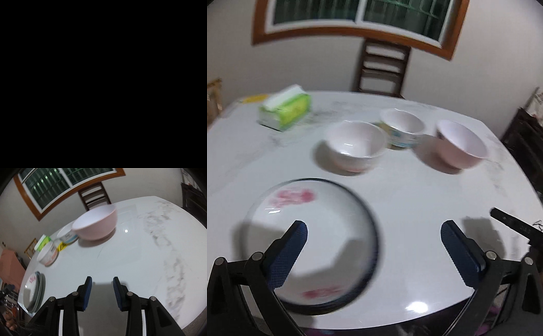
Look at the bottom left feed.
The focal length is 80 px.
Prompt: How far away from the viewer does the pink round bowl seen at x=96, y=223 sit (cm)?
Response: 16.4 centimeters

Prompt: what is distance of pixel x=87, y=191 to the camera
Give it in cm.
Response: 78.0 centimeters

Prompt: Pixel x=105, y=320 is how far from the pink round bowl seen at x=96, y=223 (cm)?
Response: 19.5 centimeters

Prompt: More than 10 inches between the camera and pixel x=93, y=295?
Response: nope

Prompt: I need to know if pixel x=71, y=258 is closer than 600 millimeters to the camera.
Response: yep

